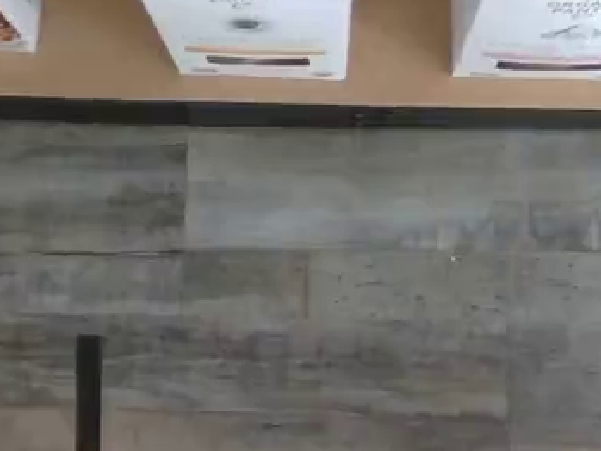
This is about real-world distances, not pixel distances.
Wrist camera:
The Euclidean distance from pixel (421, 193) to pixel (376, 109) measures 8.3 centimetres.
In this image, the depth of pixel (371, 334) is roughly 78.1 centimetres.
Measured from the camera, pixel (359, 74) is 74.1 centimetres away.
